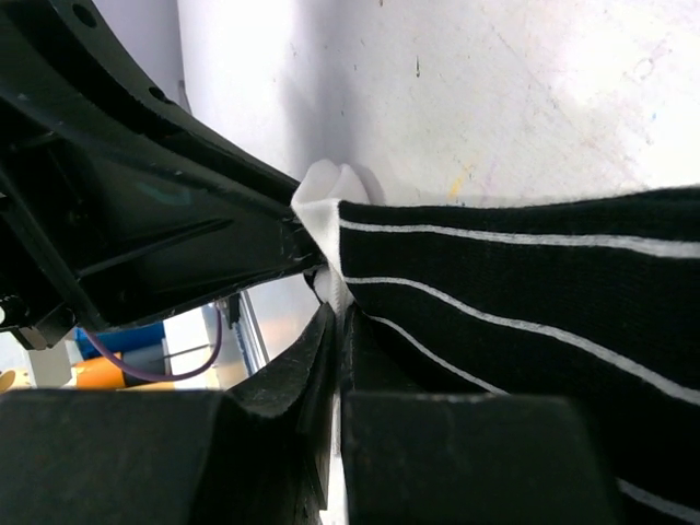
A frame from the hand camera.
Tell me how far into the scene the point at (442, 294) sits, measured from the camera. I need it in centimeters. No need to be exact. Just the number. 10
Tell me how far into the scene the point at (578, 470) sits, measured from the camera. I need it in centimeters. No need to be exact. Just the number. 3
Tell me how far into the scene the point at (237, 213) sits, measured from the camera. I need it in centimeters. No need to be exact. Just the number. 13
